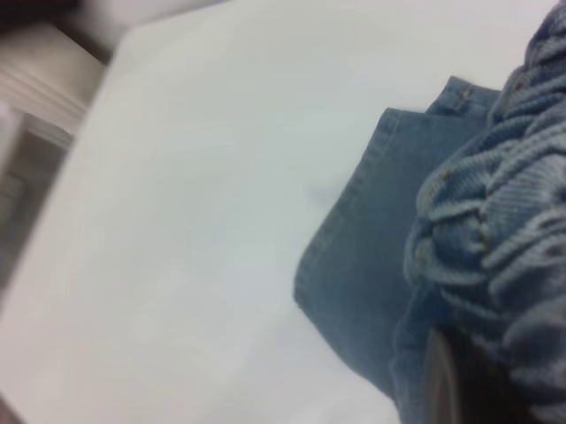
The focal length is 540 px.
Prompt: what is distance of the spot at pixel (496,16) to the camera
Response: Estimated at 15.6 inches.

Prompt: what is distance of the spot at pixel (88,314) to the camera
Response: Estimated at 24.7 inches.

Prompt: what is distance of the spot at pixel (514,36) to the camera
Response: Estimated at 15.0 inches.

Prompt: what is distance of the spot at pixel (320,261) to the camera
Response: Estimated at 16.5 inches.

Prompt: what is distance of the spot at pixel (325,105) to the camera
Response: Estimated at 19.1 inches.

